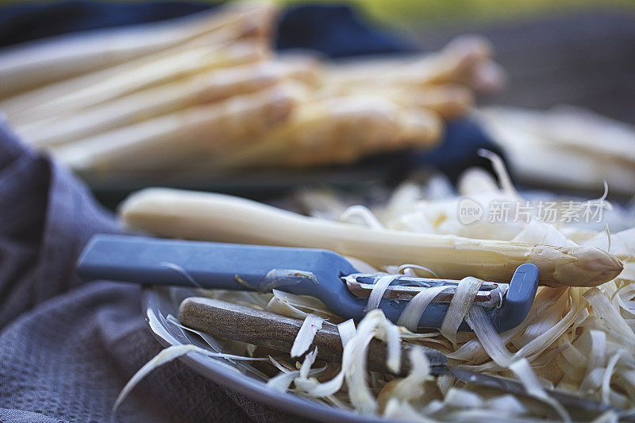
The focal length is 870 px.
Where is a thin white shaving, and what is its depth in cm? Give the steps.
Location: (459, 306)
Opposite edges: (445, 337), (473, 277)
Apparent size = √((473 − 445)² + (337 − 277)²) = 66 px
Physical size ≈ 2.3 cm
Distance = focal length × physical size / apparent size = 870 × 2.3 / 66 = 30.3 cm
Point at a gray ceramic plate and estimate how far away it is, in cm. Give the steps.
Location: (232, 371)
Opposite edges: (142, 299), (382, 421)
Apparent size = √((382 − 142)² + (421 − 299)²) = 269 px
Physical size ≈ 9.3 cm
Distance = focal length × physical size / apparent size = 870 × 9.3 / 269 = 30.1 cm
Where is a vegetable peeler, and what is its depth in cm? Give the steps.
Location: (290, 275)
Opposite edges: (83, 253), (531, 304)
Apparent size = √((531 − 83)² + (304 − 253)²) = 451 px
Physical size ≈ 17.4 cm
Distance = focal length × physical size / apparent size = 870 × 17.4 / 451 = 33.6 cm
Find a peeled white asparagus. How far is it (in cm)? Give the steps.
Location: (358, 240)
Opposite edges: (124, 205), (616, 272)
Apparent size = √((616 − 124)² + (272 − 205)²) = 497 px
Physical size ≈ 20.6 cm
Distance = focal length × physical size / apparent size = 870 × 20.6 / 497 = 36.1 cm
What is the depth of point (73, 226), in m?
0.43
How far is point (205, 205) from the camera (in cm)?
39.5
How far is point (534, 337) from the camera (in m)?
0.31
